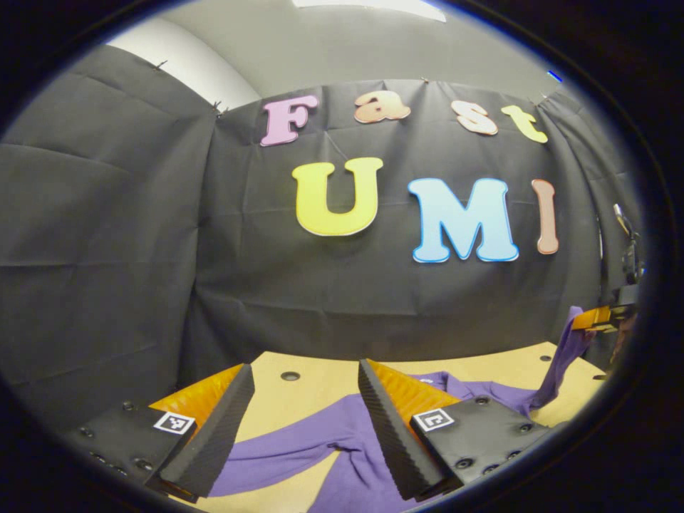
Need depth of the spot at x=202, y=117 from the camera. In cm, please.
97.1 centimeters

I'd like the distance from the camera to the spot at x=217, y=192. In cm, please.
98.3 centimeters

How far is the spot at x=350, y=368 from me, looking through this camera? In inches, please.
26.0 inches

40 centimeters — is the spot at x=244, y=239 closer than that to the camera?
no

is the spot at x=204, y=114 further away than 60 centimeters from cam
yes

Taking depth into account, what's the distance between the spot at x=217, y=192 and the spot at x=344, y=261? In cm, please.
76.2 centimeters

